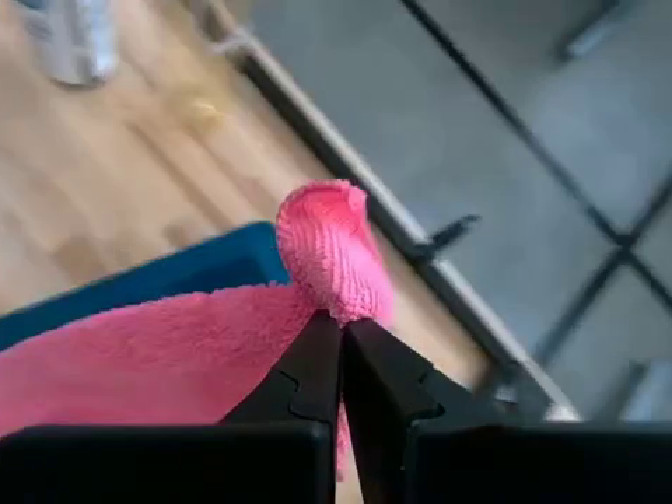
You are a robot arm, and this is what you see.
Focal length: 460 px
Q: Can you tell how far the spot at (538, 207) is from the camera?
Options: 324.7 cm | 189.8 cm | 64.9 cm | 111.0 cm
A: 189.8 cm
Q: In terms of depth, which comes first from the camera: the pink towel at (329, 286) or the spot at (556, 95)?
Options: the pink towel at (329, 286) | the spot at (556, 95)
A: the pink towel at (329, 286)
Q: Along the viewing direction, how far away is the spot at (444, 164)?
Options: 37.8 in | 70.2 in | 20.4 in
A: 70.2 in
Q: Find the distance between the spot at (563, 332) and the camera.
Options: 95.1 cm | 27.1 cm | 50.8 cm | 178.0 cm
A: 178.0 cm
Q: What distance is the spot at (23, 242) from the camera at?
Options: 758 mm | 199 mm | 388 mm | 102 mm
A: 388 mm
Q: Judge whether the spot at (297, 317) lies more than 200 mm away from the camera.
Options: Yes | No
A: No
